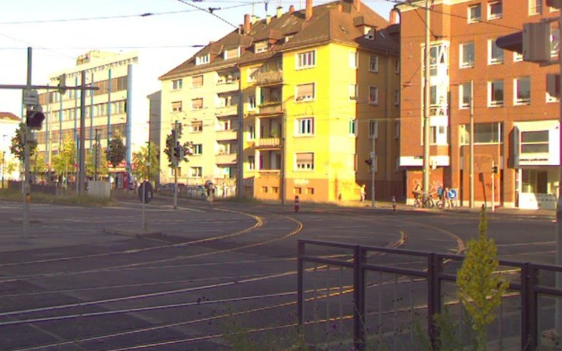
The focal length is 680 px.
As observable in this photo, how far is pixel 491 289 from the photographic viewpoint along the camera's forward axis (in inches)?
394

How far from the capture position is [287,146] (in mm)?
71141

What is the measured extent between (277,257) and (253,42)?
2704 inches

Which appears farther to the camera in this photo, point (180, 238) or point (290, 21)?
point (290, 21)

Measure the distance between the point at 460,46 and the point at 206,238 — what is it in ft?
164

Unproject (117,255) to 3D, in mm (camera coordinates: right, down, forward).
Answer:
(-2930, 1407, 12073)

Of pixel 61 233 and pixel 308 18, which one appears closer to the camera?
pixel 61 233

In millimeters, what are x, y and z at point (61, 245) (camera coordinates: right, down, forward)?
(-4365, 1360, 13173)

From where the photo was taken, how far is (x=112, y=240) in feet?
47.4

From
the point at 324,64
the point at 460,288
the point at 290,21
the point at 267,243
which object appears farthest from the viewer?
the point at 290,21

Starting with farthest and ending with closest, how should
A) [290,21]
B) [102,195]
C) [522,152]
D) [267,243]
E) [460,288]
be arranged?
1. [290,21]
2. [522,152]
3. [102,195]
4. [267,243]
5. [460,288]

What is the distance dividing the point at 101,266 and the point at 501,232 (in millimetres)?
13603

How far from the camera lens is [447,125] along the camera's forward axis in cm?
6117

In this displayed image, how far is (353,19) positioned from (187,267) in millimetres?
64908

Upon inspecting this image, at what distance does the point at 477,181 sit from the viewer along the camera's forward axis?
2337 inches

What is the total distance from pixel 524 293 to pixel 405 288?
1.48 metres

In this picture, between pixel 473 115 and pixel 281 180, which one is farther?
pixel 281 180

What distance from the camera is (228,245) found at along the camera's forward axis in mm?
14622

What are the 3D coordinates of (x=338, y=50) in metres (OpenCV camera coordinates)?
(5.33, -11.71, 69.33)

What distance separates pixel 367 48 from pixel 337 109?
25.3 feet

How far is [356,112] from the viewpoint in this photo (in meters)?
71.2

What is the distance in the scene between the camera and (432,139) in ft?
200

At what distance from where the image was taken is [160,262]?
1122cm
